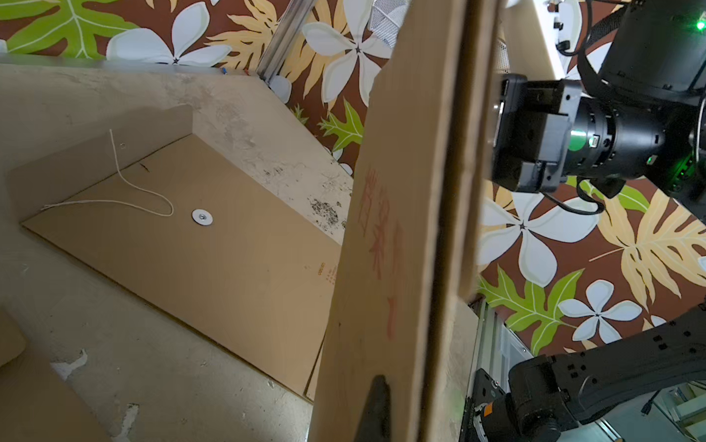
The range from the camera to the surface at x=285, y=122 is 71.6 centimetres.
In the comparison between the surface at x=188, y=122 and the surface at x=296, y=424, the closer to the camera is the surface at x=296, y=424.
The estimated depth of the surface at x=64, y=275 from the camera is 32.9 centimetres.
